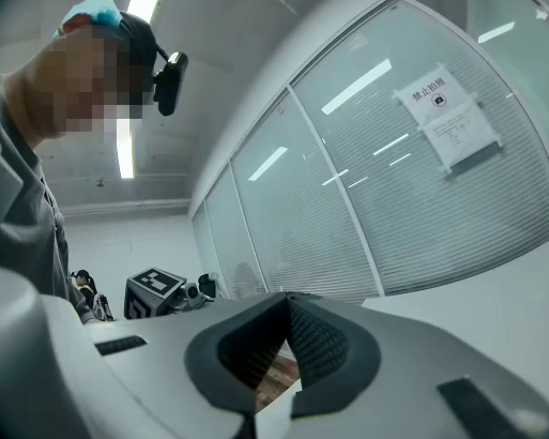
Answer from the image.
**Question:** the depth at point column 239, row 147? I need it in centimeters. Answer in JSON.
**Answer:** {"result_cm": 164.8}

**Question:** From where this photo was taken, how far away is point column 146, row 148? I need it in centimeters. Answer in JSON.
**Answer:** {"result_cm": 240.0}

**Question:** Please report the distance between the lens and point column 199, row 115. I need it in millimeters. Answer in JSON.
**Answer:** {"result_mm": 2164}

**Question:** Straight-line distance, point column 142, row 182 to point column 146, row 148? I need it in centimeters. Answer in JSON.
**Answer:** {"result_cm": 70.4}

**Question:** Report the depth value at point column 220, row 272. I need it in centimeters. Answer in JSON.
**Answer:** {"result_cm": 240.2}

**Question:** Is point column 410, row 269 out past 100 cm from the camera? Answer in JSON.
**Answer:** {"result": false}

